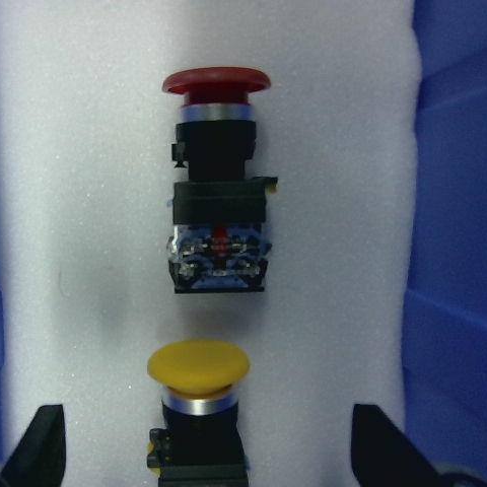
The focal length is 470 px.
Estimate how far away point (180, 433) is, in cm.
17.5
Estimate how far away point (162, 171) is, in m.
0.191
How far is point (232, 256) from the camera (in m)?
0.165
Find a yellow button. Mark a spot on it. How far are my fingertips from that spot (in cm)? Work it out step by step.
Where the fingertips would meet: at (212, 414), depth ≈ 16.0 cm
Yellow button: at (199, 367), depth ≈ 17.3 cm
Ahead = object depth − fingertip depth = 17.3 − 16.0 = 1.3 cm
Right of the fingertips ≈ -0.4 cm
Down from the fingertips ≈ -1.2 cm
Total distance = √(ahead² + right² + down²) = √(1.3² + (-0.4)² + (-1.2)²) = 1.8 cm
